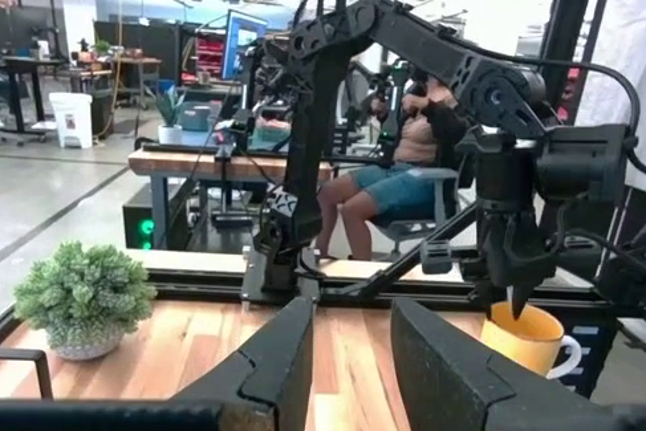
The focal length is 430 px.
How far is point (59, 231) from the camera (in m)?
3.155
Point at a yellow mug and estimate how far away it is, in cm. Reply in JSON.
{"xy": [523, 337], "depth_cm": 49.0}
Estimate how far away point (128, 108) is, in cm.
524.0
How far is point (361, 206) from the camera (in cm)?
199.1
